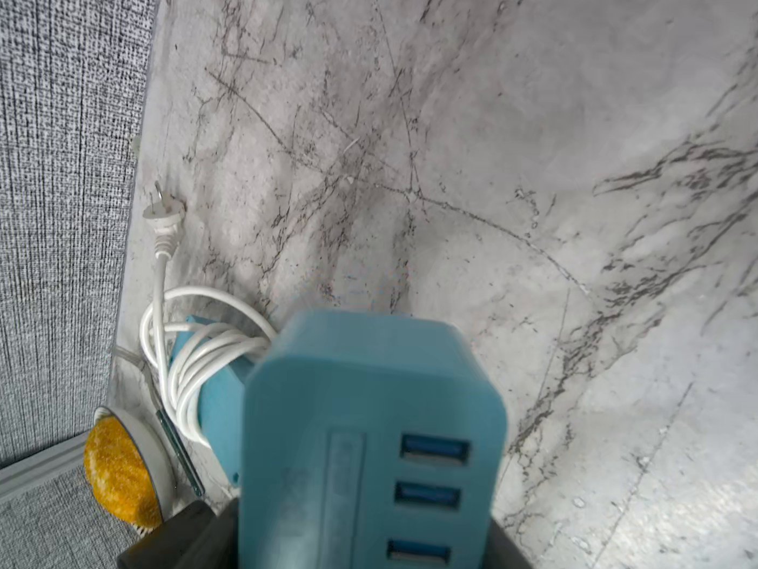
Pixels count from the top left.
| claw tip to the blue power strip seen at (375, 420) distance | 4.0 cm. |
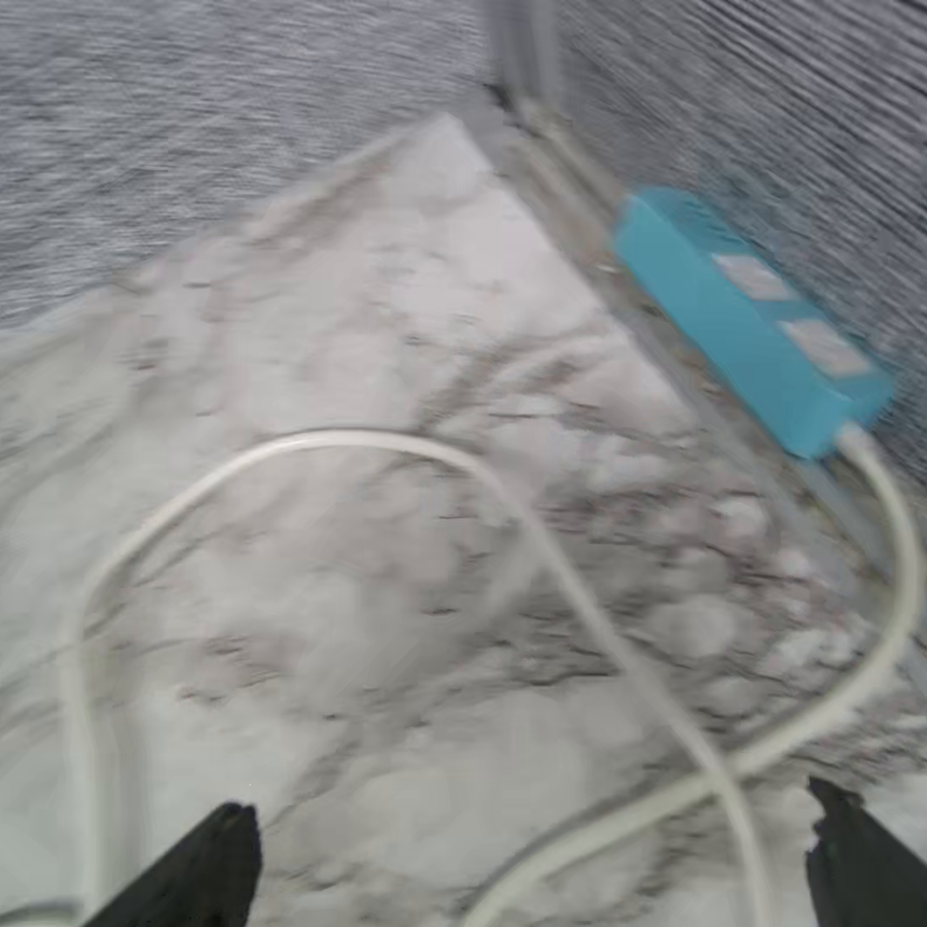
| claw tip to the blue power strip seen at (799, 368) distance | 22.5 cm. |
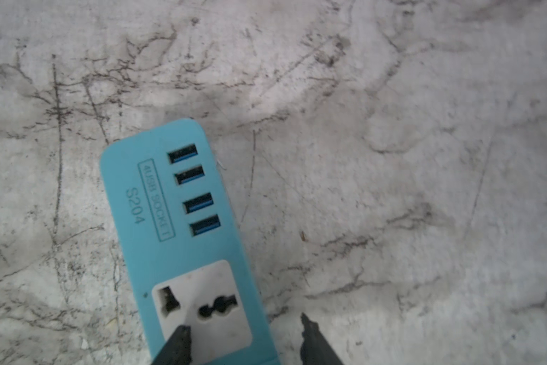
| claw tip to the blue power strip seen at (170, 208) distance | 6.2 cm. |
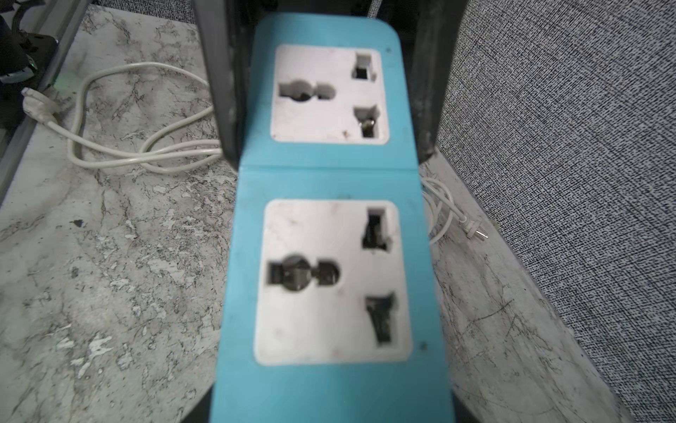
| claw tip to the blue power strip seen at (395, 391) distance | 5.0 cm. |
